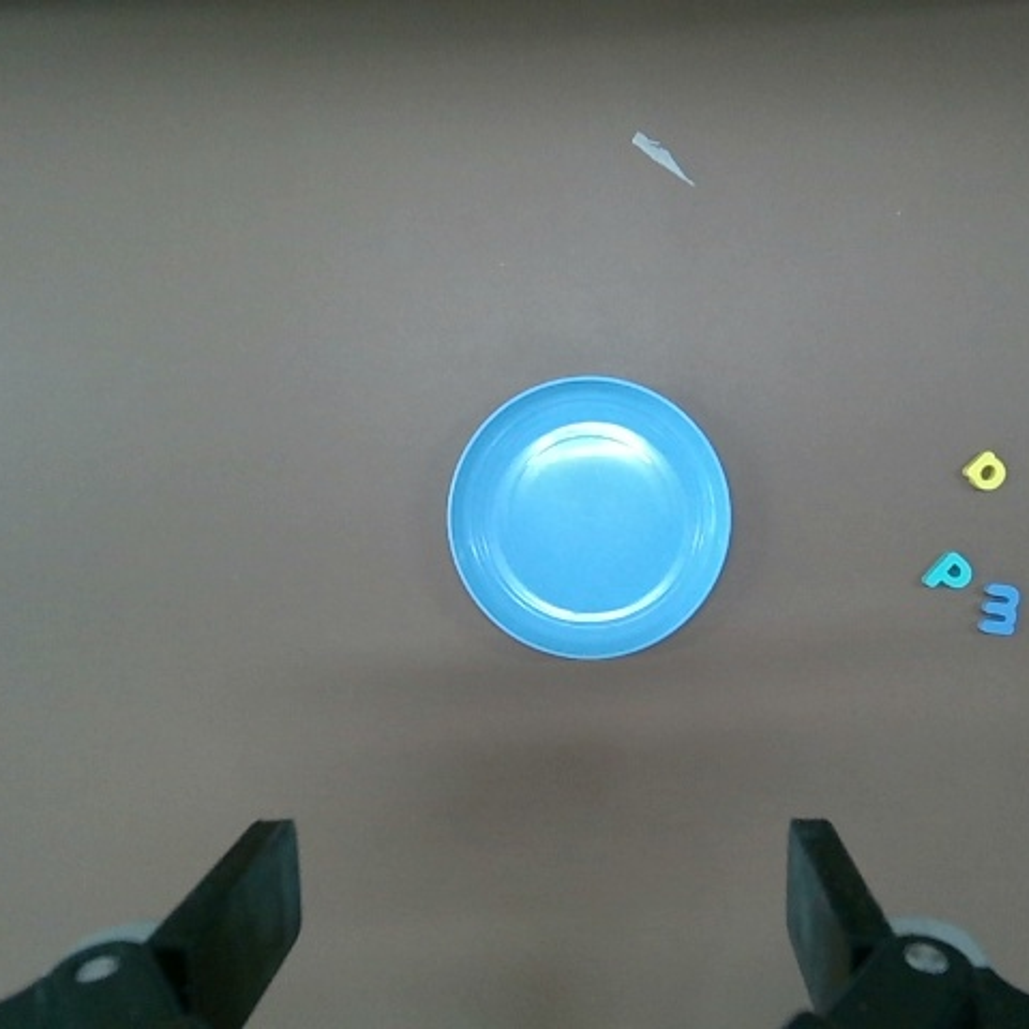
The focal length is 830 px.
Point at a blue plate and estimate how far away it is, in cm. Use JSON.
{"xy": [588, 494], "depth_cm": 59.5}
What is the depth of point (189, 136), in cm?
58.4
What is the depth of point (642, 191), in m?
0.589
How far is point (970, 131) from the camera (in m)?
0.587
